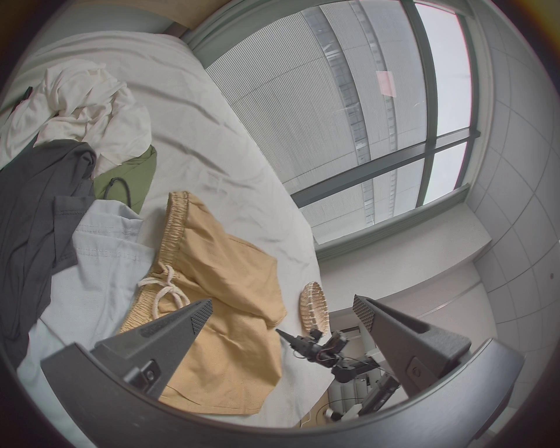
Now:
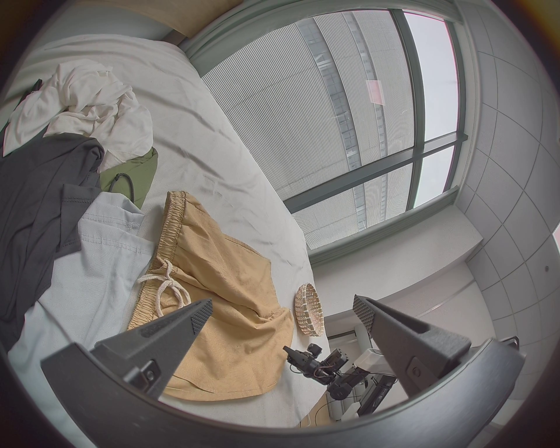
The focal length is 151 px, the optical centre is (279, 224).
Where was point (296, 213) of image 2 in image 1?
[304, 207]
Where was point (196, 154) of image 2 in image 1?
[199, 150]
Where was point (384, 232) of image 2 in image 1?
[393, 228]
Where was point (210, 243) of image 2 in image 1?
[214, 246]
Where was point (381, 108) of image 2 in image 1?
[391, 100]
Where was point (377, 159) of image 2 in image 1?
[388, 153]
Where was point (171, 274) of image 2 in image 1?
[173, 280]
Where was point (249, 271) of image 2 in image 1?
[254, 272]
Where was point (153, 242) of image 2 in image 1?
[153, 248]
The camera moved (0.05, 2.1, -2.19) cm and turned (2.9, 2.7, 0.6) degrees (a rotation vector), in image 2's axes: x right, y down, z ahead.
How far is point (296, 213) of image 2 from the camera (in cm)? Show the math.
Match in image 1: (304, 207)
Lens distortion: small
Without the rotation = (304, 207) rotated by (-2.9, -2.7, -0.6) degrees = (297, 215)
Disparity in y = 215 - 213 = 2 px, too small to triangulate
Depth by eye: about 164.7 cm
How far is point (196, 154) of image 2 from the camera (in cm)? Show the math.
Match in image 1: (199, 150)
Lens distortion: too large to triangulate
Depth by eye: about 41.4 cm
